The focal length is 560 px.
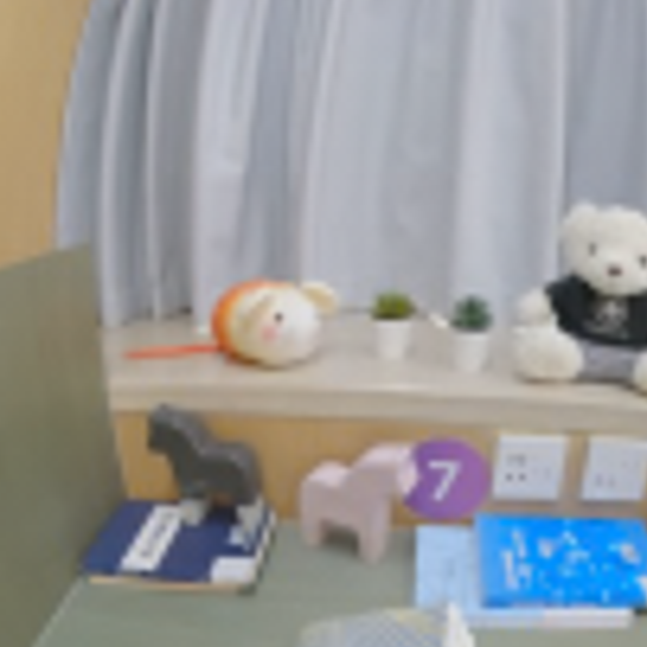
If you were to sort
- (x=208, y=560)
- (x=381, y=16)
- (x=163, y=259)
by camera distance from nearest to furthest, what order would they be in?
(x=208, y=560), (x=381, y=16), (x=163, y=259)

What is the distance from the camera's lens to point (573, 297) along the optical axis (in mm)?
692

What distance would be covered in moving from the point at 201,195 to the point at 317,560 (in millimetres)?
683

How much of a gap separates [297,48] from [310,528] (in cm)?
87.1

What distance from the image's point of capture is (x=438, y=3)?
1005mm

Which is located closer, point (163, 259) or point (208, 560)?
point (208, 560)

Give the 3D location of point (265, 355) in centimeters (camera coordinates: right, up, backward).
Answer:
(-7.7, -3.9, -74.6)

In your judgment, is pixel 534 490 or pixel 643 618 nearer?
pixel 643 618

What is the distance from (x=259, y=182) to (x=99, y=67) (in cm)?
50.2

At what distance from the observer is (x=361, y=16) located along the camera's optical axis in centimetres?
101.6

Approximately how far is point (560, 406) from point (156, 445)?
1.634ft

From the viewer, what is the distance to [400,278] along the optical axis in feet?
3.766

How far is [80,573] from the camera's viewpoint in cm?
62.9

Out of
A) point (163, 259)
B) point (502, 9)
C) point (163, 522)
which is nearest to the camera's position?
point (163, 522)

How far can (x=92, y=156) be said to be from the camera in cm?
112.1

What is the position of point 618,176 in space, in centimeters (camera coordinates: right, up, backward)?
(54.2, 32.1, -96.6)

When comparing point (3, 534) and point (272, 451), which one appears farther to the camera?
point (272, 451)

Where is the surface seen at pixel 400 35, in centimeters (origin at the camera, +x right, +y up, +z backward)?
(11.7, 61.5, -105.0)

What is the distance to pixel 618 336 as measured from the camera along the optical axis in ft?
2.176

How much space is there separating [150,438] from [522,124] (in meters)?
0.817

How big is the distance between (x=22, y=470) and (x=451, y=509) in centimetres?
53.6

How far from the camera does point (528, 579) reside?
1.787 feet

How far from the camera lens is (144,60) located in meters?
1.080
